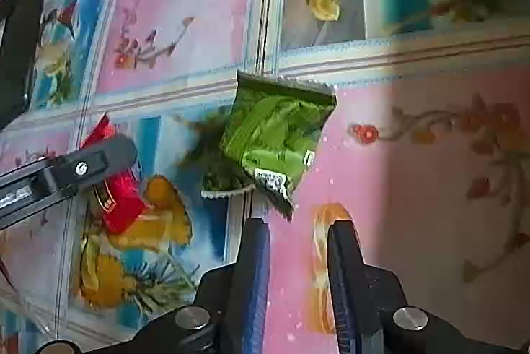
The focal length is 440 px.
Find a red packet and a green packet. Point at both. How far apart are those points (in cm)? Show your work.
Red packet: pixel (120, 203), depth ≈ 23.0 cm
Green packet: pixel (277, 118), depth ≈ 17.3 cm
Offset across the image ≈ 10.1 cm
Depth offset = 23.0 - 17.3 = 5.7 cm
Distance = sqrt(offset across the image^2 + depth offset^2) = sqrt(10.1^2 + 5.7^2) = 11.6 cm
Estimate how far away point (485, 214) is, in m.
0.152
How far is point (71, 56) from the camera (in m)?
0.329
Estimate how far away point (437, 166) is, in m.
0.167
